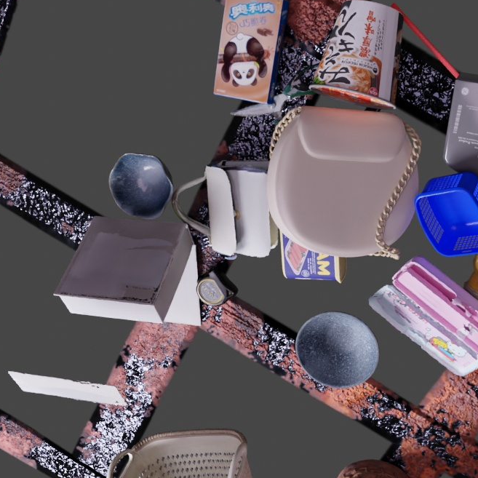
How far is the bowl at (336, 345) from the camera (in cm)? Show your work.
Opposite edges: (295, 350), (378, 350)
Actual span ≈ 13.7 cm
Span in pixels = 378 − 295 = 83 px
Focal length ≈ 670 px
Distance = focal length × actual span ÷ span in pixels = 670 × 13.7 ÷ 83 = 110.6 cm
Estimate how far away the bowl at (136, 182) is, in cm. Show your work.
Opposite edges: (144, 154), (144, 218)
Actual span ≈ 10.5 cm
Span in pixels = 218 − 154 = 64 px
Distance = focal length × actual span ÷ span in pixels = 670 × 10.5 ÷ 64 = 109.9 cm
